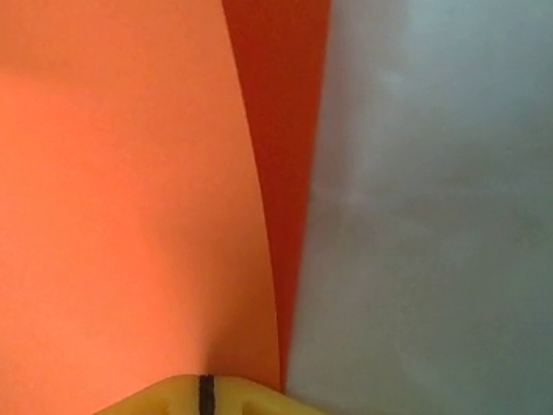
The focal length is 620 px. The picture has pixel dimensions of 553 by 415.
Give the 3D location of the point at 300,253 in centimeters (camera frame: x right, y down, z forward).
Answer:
(0.3, 0.6, 8.2)

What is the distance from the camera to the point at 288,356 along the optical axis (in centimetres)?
8.7

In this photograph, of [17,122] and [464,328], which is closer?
[464,328]

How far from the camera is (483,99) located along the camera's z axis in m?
0.07

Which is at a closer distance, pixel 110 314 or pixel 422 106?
pixel 422 106

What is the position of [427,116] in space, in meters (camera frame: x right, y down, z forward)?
(0.017, -0.010, 0.070)

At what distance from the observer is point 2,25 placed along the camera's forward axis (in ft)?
0.30

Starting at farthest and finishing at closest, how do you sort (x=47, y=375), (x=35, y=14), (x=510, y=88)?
(x=47, y=375), (x=35, y=14), (x=510, y=88)

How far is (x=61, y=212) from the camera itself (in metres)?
0.10

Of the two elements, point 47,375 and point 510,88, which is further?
point 47,375

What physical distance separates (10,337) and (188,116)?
0.06 metres

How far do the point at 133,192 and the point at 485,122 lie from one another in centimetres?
4.9

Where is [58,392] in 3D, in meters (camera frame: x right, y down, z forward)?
(-0.041, 0.034, 0.112)

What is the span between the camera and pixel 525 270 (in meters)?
0.07

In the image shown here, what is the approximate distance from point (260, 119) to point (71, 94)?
0.105 feet

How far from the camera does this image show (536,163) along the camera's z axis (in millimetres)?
67

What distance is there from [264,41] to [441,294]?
0.04 meters

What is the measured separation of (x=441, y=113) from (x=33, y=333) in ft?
0.27

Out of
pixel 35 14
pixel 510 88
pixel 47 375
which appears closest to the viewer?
pixel 510 88

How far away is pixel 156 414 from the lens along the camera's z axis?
0.261ft

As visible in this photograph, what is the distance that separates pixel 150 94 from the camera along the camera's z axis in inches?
3.31

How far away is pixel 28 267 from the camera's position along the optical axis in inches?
4.17

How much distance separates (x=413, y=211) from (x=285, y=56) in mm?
24
